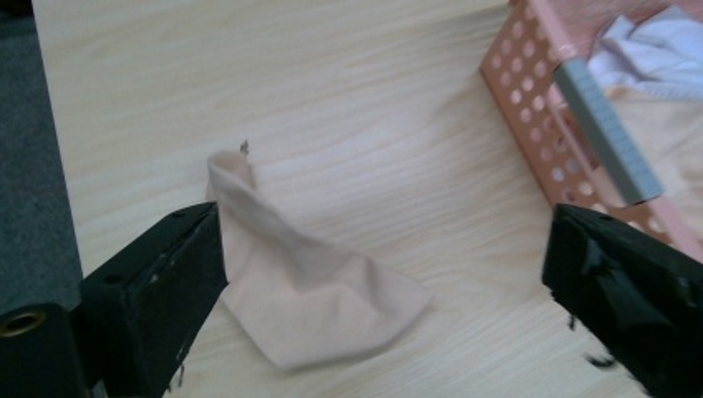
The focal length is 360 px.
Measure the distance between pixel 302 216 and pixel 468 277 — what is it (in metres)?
0.114

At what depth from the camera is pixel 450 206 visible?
24.4 cm

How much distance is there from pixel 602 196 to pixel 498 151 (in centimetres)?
7.6

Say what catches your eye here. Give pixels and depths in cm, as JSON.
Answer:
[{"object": "peach-coloured sock", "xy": [307, 305], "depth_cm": 21.9}]

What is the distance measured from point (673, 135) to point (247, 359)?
0.924 ft

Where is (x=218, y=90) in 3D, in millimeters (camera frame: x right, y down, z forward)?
(-95, -78, 255)

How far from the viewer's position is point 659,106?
216mm

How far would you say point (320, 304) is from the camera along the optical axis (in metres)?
0.220

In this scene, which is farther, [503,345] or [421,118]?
[421,118]

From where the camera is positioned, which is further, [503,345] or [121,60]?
[121,60]

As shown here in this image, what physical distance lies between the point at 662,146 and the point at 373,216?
0.176 meters

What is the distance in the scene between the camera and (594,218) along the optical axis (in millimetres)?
81

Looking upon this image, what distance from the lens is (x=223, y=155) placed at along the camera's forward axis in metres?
0.241

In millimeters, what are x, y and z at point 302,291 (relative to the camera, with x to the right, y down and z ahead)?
(-30, 56, 222)

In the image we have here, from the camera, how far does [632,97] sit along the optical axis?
25.1cm

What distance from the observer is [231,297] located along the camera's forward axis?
21.6 cm

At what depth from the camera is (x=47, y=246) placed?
2.704 ft

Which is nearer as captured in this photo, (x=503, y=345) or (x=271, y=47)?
(x=503, y=345)
